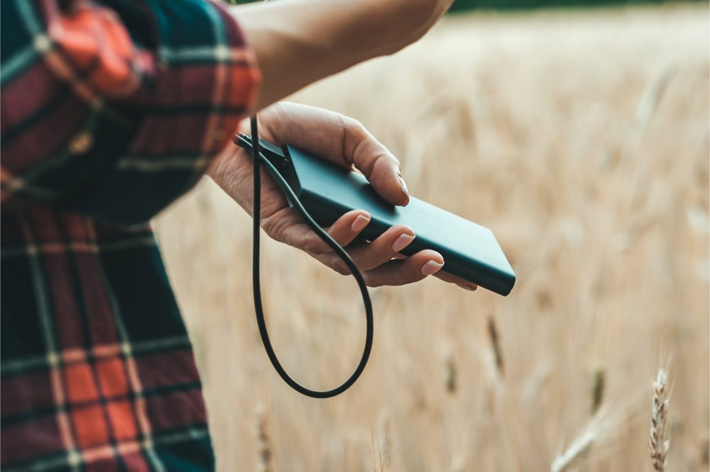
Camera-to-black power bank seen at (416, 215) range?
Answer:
0.540m
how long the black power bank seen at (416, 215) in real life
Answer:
0.155m
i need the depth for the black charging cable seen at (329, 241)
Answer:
0.482m
